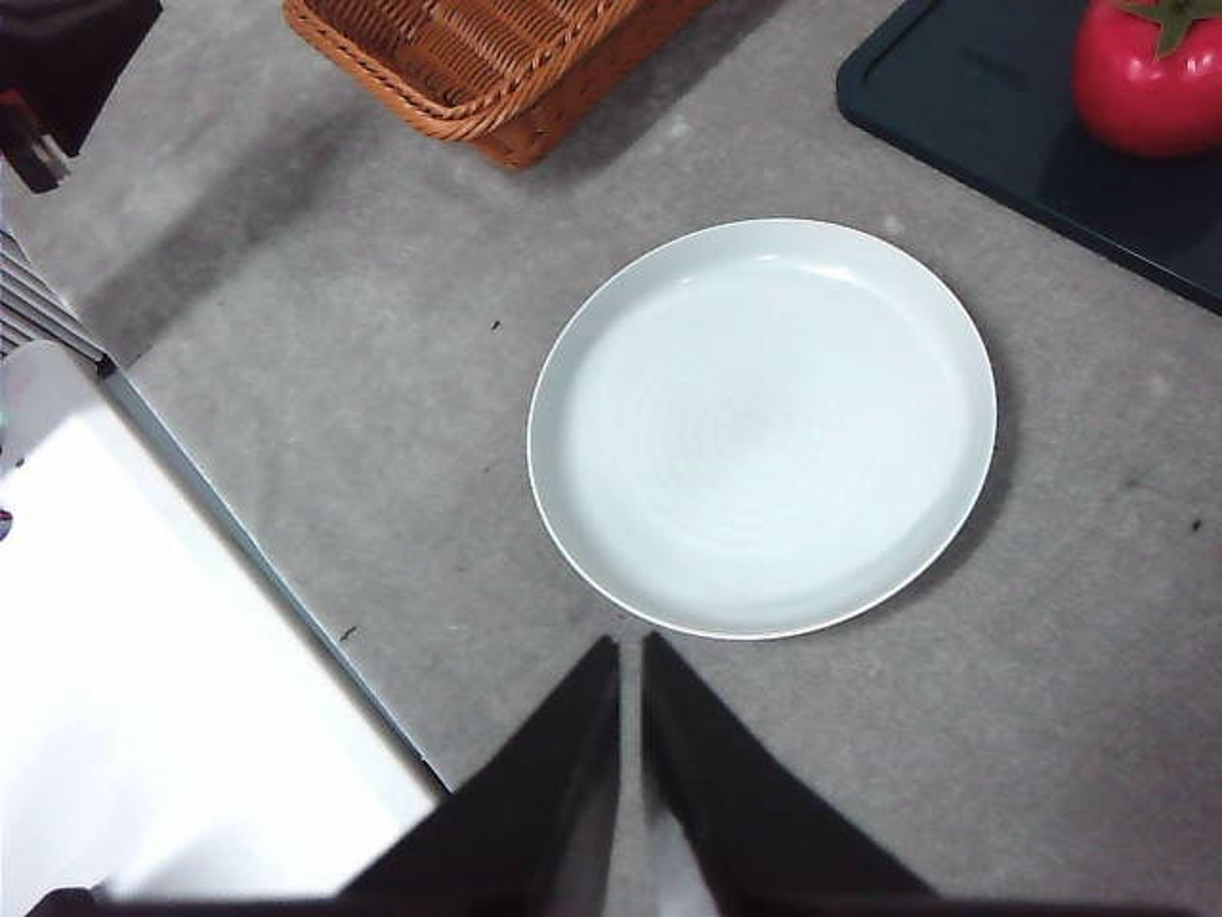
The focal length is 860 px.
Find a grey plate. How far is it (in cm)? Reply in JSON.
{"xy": [766, 421], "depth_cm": 35.5}
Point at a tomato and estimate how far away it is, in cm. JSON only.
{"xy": [1148, 73], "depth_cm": 31.7}
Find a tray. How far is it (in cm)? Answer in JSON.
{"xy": [993, 96], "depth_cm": 39.0}
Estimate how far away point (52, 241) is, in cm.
53.6
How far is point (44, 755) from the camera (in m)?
0.39
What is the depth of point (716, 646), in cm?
32.7
